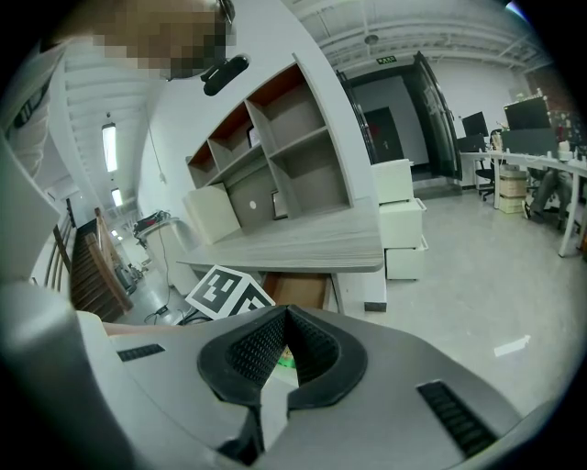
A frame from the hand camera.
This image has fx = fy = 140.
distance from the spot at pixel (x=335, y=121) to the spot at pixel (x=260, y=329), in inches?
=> 25.2 in
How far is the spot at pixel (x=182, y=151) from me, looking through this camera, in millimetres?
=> 873 mm
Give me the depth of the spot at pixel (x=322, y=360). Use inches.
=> 2.4 in
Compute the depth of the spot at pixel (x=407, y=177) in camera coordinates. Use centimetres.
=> 68.3 cm
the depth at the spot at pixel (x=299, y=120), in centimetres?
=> 48.1 cm
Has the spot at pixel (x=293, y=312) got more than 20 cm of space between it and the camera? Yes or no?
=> no
